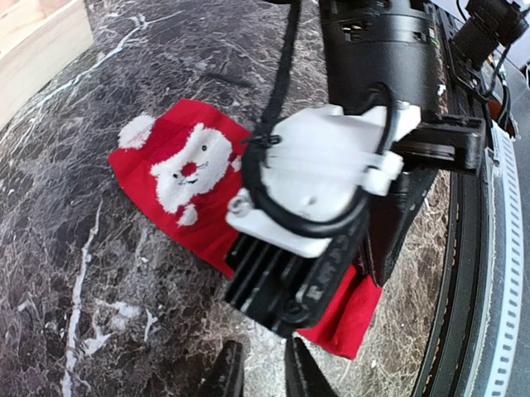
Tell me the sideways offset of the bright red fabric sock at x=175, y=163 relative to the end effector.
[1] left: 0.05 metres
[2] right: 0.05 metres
1
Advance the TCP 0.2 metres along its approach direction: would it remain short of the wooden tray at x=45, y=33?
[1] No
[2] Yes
1
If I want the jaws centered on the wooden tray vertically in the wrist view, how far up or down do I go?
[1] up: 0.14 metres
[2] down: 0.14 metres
1
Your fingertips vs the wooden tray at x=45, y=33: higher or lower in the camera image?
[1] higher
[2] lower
2
